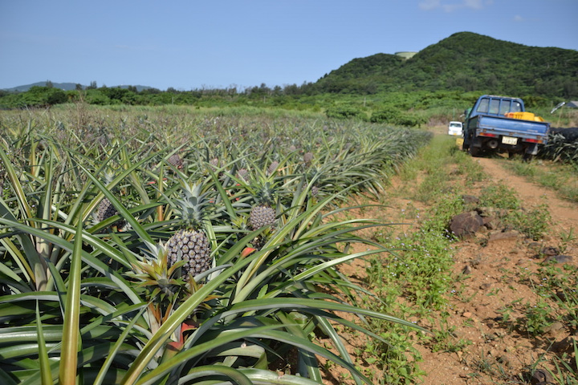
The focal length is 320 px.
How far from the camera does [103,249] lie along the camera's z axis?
3.62 ft

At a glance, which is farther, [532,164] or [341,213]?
[532,164]

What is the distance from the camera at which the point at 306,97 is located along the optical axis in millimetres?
43312

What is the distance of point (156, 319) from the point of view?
1.06 m

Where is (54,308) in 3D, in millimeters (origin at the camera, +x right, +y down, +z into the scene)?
(-888, 440, 1229)

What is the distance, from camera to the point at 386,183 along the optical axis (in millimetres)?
5715

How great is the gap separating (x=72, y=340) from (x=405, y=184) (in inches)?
228

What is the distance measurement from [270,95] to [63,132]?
37.7 meters

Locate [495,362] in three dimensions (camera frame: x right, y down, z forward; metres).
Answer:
(1.11, 0.92, 1.74)

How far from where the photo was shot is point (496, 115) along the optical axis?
9.87 meters

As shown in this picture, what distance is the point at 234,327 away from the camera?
1119 millimetres

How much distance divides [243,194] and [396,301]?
1372 mm

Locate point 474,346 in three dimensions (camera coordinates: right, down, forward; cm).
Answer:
(112, 93, 195)

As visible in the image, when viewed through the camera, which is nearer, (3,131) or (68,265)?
(68,265)

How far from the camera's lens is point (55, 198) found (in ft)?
5.96

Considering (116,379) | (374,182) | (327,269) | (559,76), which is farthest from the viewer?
(559,76)

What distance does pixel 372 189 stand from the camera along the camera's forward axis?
15.5ft

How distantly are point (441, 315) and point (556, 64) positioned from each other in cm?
7199

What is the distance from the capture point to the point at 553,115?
22.9 metres

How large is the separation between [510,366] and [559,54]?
80.1 m

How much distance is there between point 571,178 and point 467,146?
15.3ft

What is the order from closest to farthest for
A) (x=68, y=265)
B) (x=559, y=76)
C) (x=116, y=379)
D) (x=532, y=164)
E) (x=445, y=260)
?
1. (x=116, y=379)
2. (x=68, y=265)
3. (x=445, y=260)
4. (x=532, y=164)
5. (x=559, y=76)

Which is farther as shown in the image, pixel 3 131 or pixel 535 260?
pixel 3 131
